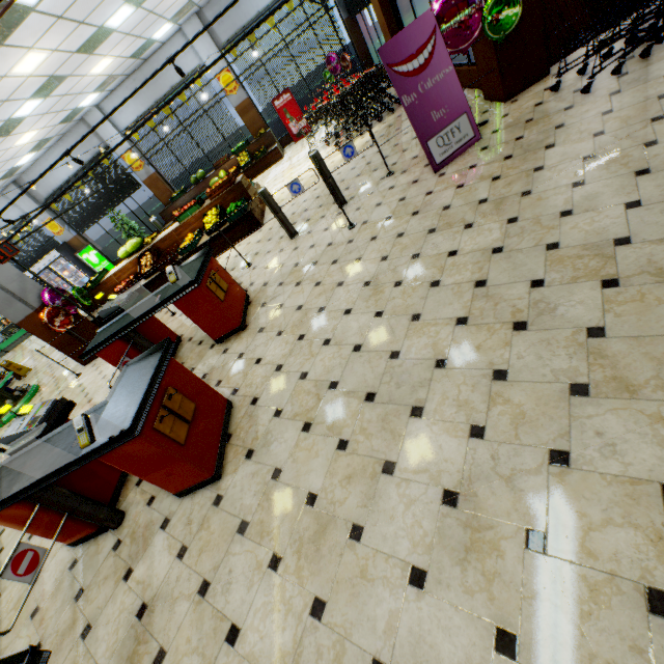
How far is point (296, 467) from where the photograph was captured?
2660 mm

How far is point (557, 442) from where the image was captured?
1829mm

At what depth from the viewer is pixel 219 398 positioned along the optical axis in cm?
350

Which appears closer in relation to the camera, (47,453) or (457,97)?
(47,453)

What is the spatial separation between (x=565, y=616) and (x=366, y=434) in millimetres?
1398

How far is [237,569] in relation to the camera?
234 centimetres

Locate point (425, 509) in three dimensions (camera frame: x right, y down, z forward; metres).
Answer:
(0.55, 1.05, 1.95)

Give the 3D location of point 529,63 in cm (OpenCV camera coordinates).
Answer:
(295, -400, 495)

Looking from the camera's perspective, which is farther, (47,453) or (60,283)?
(60,283)

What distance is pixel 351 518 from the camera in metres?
2.15

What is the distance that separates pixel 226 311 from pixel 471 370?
329cm

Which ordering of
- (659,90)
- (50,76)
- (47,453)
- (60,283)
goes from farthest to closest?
(60,283), (50,76), (659,90), (47,453)

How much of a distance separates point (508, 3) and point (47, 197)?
18.0 metres

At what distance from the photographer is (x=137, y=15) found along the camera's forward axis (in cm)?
862

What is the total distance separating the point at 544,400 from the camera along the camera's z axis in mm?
2008

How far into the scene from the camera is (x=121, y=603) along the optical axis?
8.79ft

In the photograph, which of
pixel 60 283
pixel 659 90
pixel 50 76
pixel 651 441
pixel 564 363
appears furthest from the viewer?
pixel 60 283

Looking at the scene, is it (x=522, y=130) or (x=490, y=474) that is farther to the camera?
(x=522, y=130)

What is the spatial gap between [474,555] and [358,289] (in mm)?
2776

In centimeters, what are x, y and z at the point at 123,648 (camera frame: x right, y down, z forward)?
(-150, 229, 240)

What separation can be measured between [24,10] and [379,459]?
9019 mm

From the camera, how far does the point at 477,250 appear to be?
128 inches

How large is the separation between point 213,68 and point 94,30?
546 centimetres
